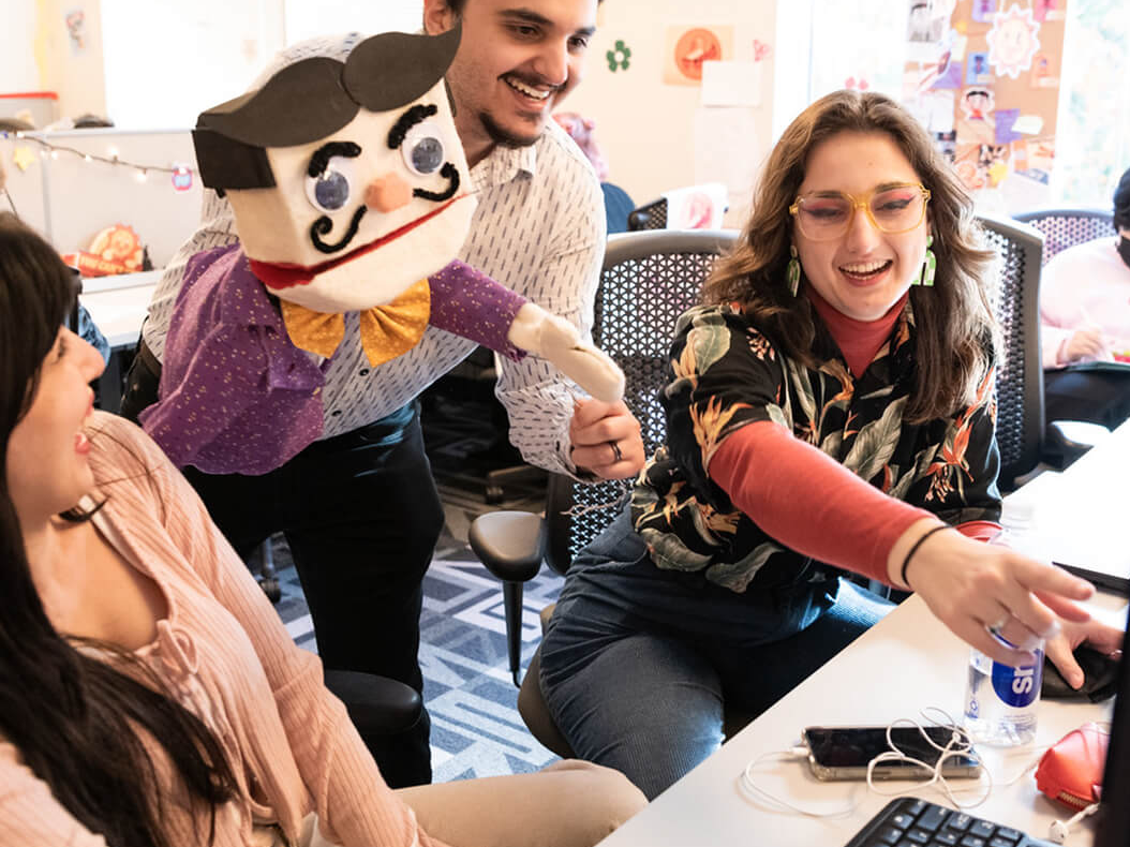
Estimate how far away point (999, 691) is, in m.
1.088
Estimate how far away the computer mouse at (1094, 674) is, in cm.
116.4
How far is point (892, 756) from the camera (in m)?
1.024
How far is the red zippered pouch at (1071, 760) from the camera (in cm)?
98.0
